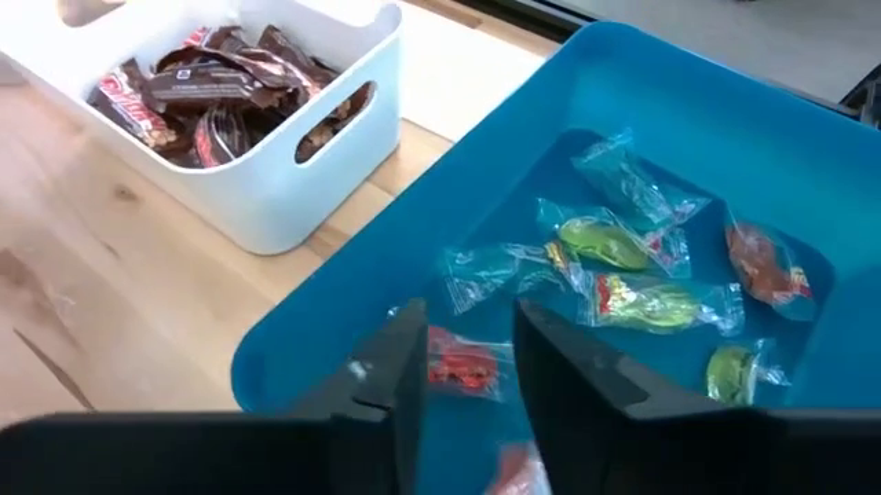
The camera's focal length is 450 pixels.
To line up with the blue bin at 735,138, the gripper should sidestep right.
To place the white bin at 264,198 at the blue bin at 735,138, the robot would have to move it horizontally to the right in the image.
